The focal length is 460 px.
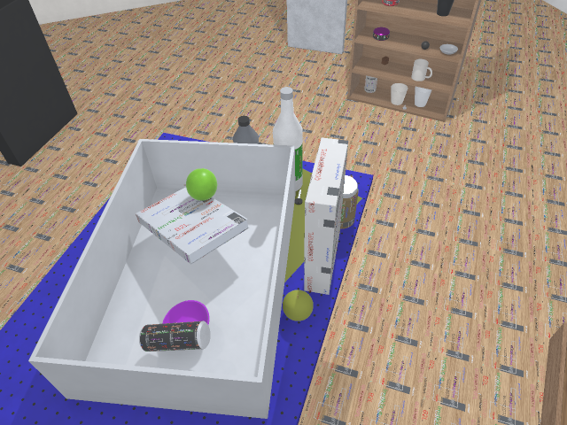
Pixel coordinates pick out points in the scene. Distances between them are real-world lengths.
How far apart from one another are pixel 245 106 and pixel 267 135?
30.3 centimetres

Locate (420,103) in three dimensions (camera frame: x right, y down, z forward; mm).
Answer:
(753, -602, 2531)

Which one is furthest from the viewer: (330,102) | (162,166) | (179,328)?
(330,102)

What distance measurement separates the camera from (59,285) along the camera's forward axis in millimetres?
1087

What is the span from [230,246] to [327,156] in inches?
14.61

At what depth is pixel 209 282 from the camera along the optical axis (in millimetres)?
1078

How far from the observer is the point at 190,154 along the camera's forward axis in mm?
1192

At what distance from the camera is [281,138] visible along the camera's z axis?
1.139 metres

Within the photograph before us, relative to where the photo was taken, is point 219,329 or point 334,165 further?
point 219,329

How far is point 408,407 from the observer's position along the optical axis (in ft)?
4.841

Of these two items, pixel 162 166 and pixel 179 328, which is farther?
pixel 162 166

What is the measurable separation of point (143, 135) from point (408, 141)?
1.404 meters

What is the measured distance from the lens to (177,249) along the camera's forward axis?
1003 millimetres

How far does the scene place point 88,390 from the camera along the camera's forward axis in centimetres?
85.9

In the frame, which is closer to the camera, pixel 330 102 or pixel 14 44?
pixel 14 44

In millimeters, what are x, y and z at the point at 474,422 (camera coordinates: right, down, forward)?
(597, 658, 1439)

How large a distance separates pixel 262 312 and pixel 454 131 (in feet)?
5.945

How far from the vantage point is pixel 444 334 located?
164.4 cm

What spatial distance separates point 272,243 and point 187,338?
0.352m

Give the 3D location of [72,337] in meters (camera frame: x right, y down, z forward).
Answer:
(-0.413, 0.245, 0.898)

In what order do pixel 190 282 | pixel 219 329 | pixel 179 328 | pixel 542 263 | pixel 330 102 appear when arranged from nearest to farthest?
pixel 179 328 → pixel 219 329 → pixel 190 282 → pixel 542 263 → pixel 330 102

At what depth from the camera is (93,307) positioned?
3.199ft

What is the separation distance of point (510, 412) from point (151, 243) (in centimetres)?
122.6
